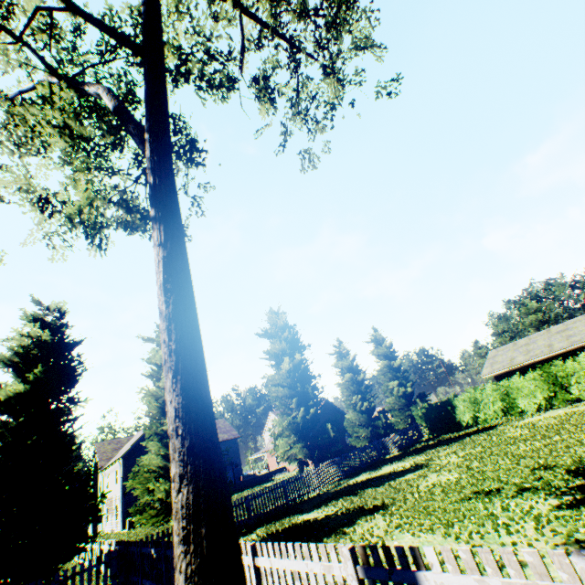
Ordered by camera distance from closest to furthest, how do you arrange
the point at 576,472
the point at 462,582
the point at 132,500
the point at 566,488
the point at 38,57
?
the point at 462,582 → the point at 566,488 → the point at 576,472 → the point at 38,57 → the point at 132,500

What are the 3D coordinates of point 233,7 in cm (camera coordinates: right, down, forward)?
(-162, -782, 803)

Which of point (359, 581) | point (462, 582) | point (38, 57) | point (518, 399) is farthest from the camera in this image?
point (518, 399)

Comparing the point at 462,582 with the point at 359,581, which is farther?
the point at 359,581

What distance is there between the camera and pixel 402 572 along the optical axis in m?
3.15

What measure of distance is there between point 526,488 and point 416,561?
7.37 meters

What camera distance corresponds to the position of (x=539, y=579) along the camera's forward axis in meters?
2.36

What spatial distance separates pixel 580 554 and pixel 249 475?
54.3 meters

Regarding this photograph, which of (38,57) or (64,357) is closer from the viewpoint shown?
(38,57)

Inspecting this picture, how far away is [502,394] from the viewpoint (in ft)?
77.1

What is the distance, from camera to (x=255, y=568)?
503cm

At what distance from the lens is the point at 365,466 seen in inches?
816

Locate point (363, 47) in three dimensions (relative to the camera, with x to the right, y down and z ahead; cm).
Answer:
(300, -1034, 1237)

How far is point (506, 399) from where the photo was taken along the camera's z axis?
23203mm

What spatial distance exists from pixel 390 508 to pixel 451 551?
857 cm

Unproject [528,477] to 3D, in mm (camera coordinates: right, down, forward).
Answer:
(6728, 5270, 8328)

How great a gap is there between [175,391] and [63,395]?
528 inches

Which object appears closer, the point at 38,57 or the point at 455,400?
the point at 38,57

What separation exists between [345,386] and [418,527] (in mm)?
20320

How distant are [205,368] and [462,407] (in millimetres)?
28005

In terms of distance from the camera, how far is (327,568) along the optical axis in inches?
154

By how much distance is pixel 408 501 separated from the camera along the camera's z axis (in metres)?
9.92

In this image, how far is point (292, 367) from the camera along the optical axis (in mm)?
23719
